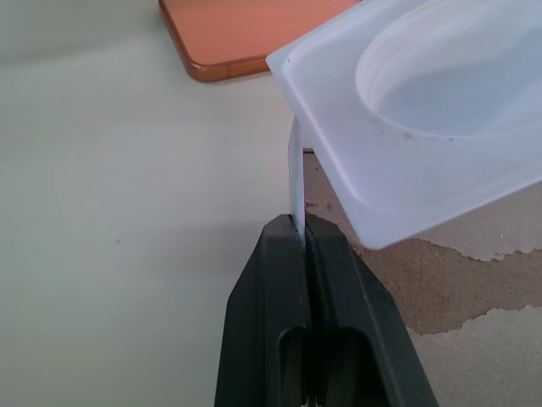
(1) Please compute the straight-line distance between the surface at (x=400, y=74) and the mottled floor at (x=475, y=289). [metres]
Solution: 0.074
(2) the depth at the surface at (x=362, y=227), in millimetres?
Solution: 77
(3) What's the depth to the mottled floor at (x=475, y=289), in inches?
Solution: 4.1
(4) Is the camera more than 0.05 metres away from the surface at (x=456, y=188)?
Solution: Yes
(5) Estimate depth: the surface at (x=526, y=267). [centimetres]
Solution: 10.9
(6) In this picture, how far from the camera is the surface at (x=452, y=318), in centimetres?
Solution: 9.8
